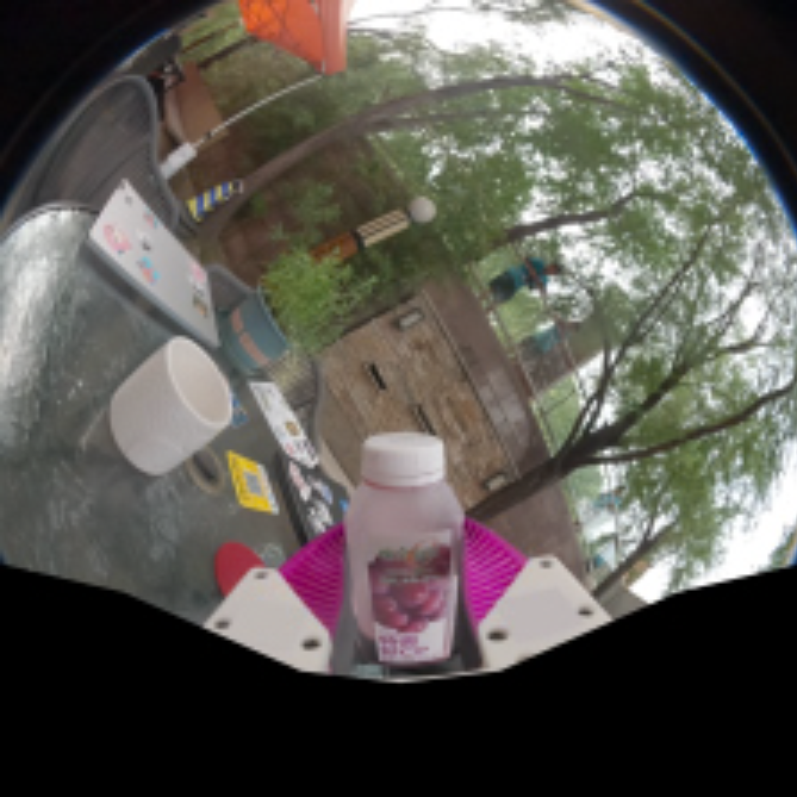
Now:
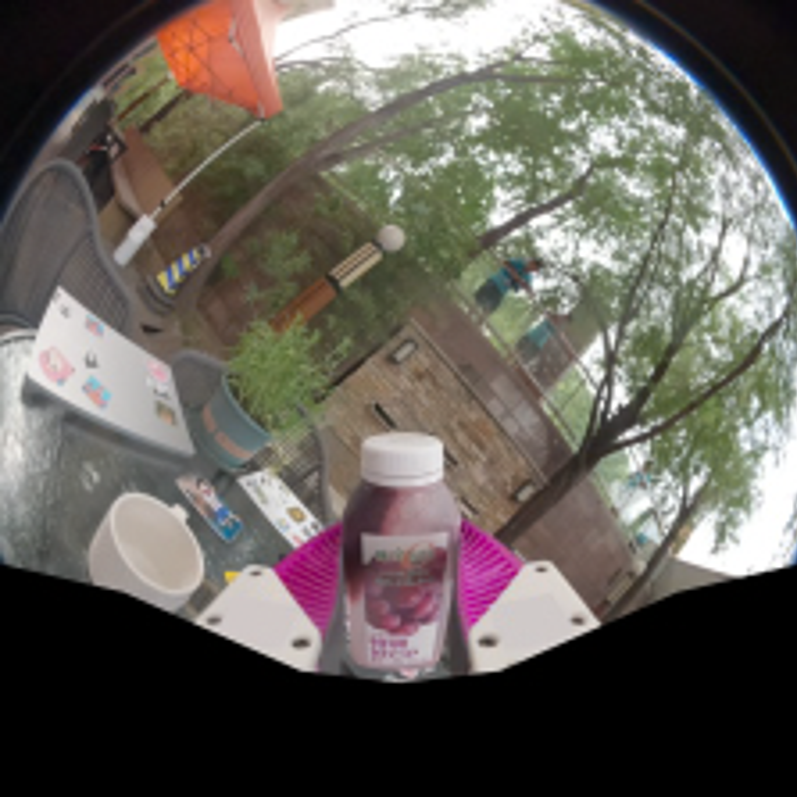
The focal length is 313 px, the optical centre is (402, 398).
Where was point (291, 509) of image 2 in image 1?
[287, 422]
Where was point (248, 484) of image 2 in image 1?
[256, 388]
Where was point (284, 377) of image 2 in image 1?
[313, 297]
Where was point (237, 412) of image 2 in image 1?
[266, 317]
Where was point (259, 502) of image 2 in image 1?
[263, 406]
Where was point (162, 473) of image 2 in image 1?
hidden
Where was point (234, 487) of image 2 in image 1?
[244, 387]
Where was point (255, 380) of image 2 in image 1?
[287, 294]
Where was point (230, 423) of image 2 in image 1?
[257, 327]
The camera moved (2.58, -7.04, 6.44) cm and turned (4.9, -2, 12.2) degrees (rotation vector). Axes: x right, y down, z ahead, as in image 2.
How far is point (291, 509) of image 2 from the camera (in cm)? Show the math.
In image 1: (287, 422)
Lens distortion: too large to triangulate
Depth ≈ 60.8 cm
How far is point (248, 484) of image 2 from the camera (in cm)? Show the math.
In image 1: (256, 388)
Lens distortion: too large to triangulate
Depth ≈ 53.1 cm
